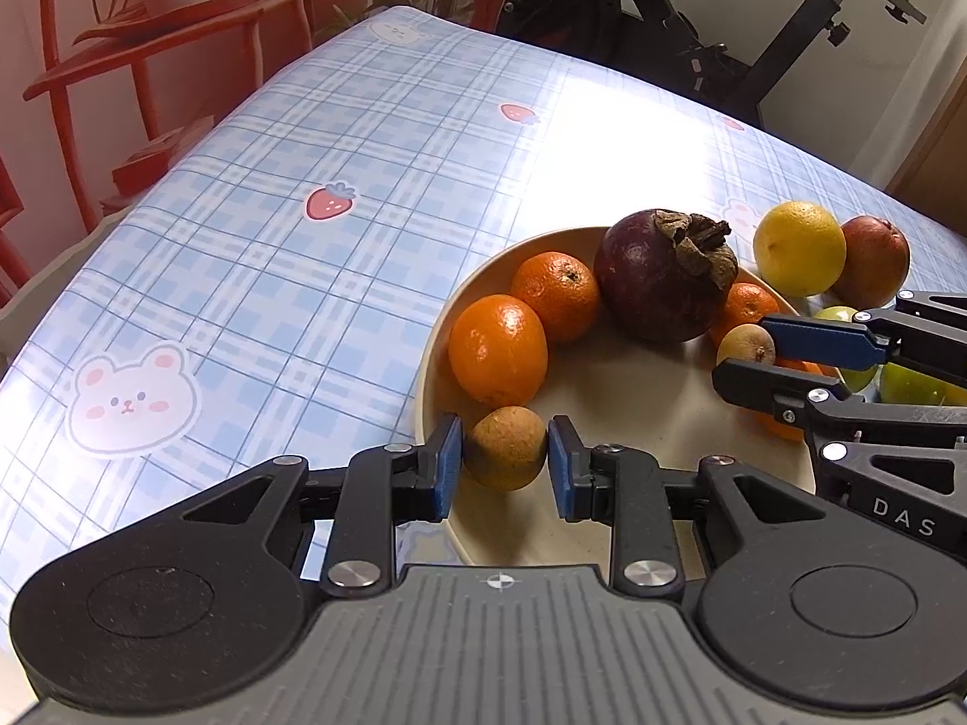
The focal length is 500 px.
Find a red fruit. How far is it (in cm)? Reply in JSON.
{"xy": [875, 261], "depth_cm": 24.7}
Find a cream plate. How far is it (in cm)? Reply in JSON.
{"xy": [634, 409], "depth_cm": 20.0}
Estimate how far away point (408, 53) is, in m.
0.381
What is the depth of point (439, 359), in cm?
17.6
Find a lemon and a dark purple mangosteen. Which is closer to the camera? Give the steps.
Lemon: at (800, 248), depth ~ 23.7 cm
Dark purple mangosteen: at (664, 275), depth ~ 18.7 cm
Compare the depths: 18.7 < 23.7
Closer to the camera: dark purple mangosteen
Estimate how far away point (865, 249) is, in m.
0.250
